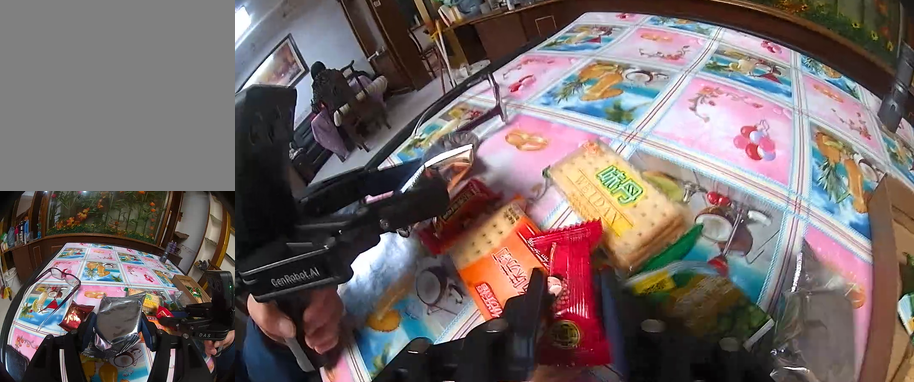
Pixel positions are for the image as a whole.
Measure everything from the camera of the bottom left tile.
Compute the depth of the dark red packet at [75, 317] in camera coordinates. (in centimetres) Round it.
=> approx. 13 centimetres
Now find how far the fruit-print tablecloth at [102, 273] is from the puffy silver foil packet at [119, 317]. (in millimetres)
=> approx. 208 millimetres
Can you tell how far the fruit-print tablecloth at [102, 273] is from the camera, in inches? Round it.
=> approx. 11 inches
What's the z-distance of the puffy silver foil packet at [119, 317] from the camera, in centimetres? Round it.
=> approx. 10 centimetres
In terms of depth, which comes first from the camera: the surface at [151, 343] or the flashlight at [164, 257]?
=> the surface at [151, 343]
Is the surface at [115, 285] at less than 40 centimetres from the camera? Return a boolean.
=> true
